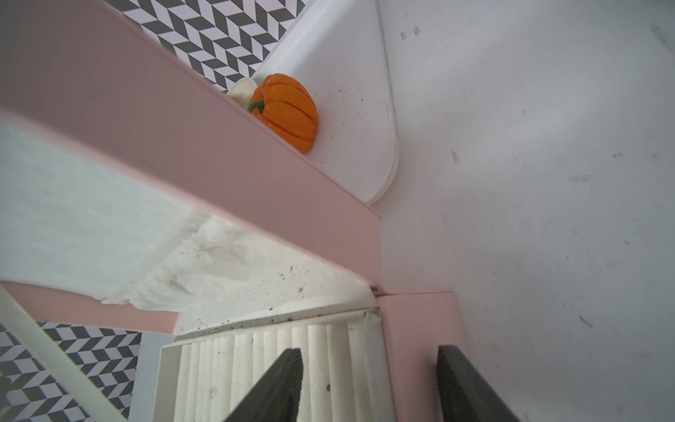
(1) which one closer to camera, the point at (397, 142) or the point at (367, 18)? Answer in a sentence.
Solution: The point at (397, 142) is closer.
(2) Not the pixel distance, the real one: how far is the point at (367, 18) from the point at (594, 232) (cm)? Answer in a sentence.
Solution: I get 24.6cm.
(3) please estimate depth for the point at (393, 185)
Measure in cm. Tell me briefly.
Solution: Roughly 17.8cm from the viewpoint.
(4) For the log: distance between the point at (143, 400) and the point at (136, 382) (cm)? Tell me briefly.
Solution: About 7.7cm, straight-line.
(5) Check whether the point at (594, 232) lies at a greater depth than the point at (136, 382). True or false?
Solution: False.
(6) Is the point at (501, 127) or is the point at (143, 400) the farther one from the camera? Answer in a sentence.
Solution: The point at (143, 400) is the farther one.
(7) Estimate, in the real 3D scene, the distance from the point at (397, 142) to the point at (393, 185). Measure in cm. Answer in a sentence.
Solution: I get 3.2cm.
